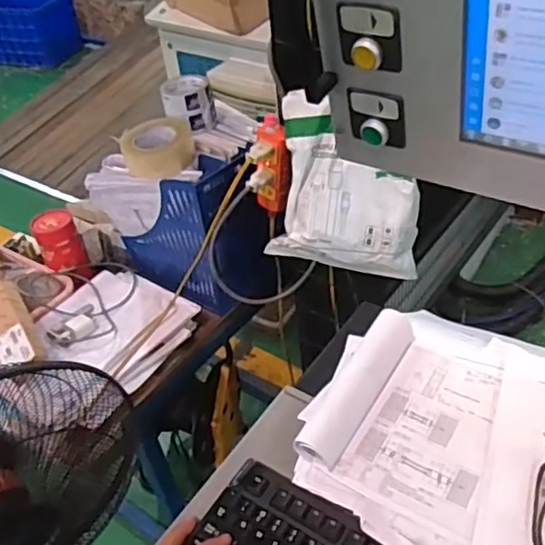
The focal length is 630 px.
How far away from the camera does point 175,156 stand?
1.167 meters

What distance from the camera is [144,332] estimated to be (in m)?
1.207

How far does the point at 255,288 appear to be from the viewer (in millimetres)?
1349

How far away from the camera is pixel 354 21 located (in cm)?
57.1

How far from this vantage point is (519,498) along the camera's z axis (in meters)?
0.591

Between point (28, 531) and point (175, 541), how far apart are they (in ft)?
1.091

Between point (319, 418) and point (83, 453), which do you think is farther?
point (83, 453)

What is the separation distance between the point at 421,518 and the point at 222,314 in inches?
31.43

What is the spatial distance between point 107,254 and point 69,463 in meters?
0.534

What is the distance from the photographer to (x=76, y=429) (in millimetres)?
1096

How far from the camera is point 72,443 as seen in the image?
109.3cm

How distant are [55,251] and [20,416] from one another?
40.1 centimetres

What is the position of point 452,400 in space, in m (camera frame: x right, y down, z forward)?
(0.199, 0.142, 0.693)

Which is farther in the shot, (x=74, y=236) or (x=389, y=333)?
(x=74, y=236)

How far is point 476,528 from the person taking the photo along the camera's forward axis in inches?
22.68

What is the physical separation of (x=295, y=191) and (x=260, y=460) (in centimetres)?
44.5

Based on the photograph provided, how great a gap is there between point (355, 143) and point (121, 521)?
1460 millimetres

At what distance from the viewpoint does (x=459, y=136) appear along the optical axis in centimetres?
60.4

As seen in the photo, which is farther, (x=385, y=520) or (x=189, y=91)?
(x=189, y=91)

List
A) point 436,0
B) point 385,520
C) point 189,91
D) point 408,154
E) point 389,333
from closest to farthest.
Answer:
point 436,0 → point 385,520 → point 408,154 → point 389,333 → point 189,91

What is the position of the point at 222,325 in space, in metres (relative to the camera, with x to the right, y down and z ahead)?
(-0.107, 0.115, 1.361)

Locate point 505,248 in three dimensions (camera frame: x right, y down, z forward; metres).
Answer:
(0.983, -0.101, 2.683)

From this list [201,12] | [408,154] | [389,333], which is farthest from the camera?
[201,12]
